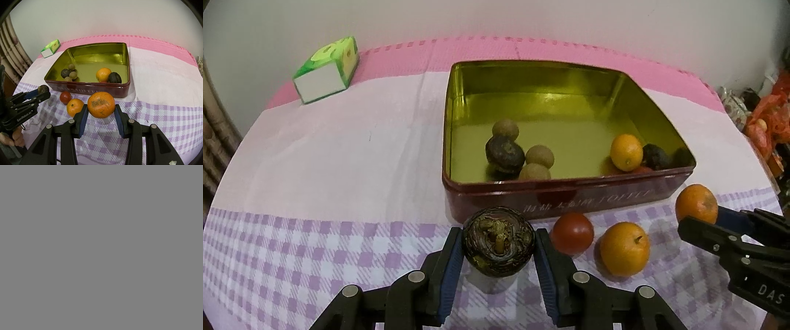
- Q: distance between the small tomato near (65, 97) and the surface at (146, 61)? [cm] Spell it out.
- Twenty-seven centimetres.
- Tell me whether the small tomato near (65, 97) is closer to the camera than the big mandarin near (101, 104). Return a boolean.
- False
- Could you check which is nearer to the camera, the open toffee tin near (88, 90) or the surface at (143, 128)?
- The surface at (143, 128).
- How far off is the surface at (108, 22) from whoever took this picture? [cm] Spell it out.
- Thirty-four centimetres.
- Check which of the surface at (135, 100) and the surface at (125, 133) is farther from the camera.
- The surface at (135, 100).
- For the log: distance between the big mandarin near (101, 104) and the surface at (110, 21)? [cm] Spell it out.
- Forty-six centimetres.
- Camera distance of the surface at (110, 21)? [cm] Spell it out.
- Thirty-three centimetres.
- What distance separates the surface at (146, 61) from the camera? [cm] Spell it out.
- Twenty-three centimetres.
